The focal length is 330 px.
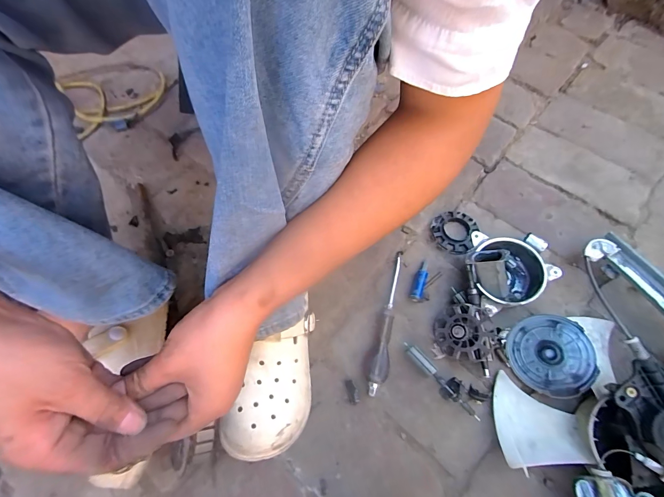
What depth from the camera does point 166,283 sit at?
33.6 centimetres

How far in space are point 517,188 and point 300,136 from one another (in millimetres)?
525

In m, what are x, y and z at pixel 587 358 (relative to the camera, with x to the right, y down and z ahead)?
(0.312, 0.134, 0.400)

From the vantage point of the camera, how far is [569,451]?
375 millimetres

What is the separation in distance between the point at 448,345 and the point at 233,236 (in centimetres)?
36.1

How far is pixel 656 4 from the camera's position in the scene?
74.7 centimetres

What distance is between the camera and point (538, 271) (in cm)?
47.1

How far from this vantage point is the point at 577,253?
511 mm

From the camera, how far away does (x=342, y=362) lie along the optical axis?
455 millimetres

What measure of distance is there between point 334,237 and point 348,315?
27.7 centimetres

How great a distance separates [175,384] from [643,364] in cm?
48.2

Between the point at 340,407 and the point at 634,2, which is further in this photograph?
the point at 634,2

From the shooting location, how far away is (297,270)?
23.7cm

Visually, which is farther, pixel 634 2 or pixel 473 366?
pixel 634 2

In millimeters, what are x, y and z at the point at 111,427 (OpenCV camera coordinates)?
(-149, 121, 221)

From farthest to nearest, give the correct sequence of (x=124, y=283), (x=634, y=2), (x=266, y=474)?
(x=634, y=2), (x=266, y=474), (x=124, y=283)

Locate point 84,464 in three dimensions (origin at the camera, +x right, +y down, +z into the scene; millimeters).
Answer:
(-157, 137, 208)

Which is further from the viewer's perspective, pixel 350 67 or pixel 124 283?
pixel 124 283

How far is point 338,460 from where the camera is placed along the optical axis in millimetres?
404

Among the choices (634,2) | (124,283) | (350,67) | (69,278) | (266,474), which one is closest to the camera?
(350,67)

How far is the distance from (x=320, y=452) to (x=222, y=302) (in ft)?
0.943

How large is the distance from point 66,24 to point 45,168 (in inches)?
4.32

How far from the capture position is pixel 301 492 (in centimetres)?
39.3
